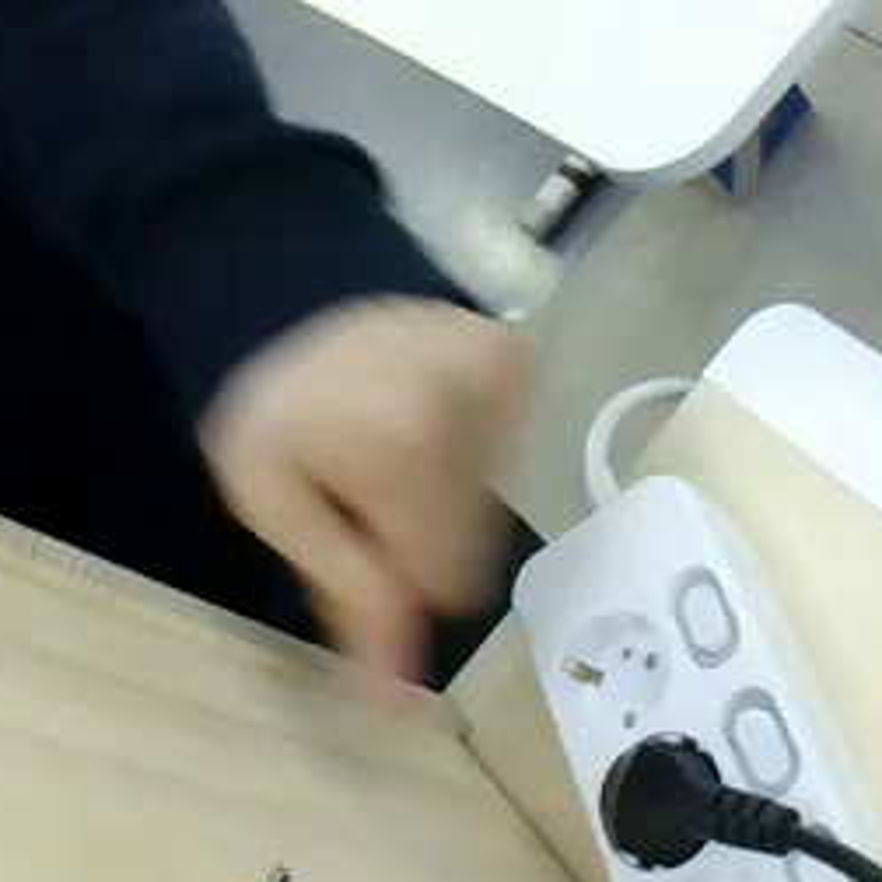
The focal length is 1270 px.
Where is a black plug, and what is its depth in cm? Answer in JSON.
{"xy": [666, 803], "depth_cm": 32.8}
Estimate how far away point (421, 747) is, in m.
0.400
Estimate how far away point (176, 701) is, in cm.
29.5
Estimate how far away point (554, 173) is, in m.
1.982
